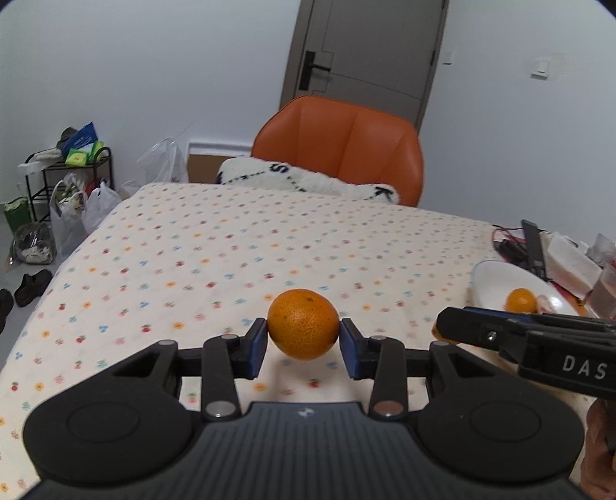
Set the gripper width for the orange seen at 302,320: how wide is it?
3.9 cm

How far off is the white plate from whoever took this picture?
29.6 cm

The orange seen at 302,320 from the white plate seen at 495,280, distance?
28.0 cm

